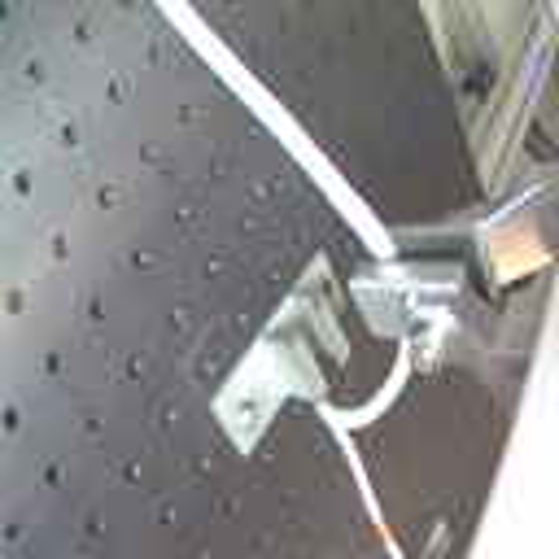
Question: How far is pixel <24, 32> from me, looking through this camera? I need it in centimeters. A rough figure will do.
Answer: 16 cm from the camera.

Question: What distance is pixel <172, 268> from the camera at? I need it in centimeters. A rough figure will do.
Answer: Looks like 20 cm.

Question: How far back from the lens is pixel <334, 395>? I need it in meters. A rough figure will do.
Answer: That's 0.26 m.

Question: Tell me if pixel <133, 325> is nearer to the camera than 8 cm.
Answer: No.

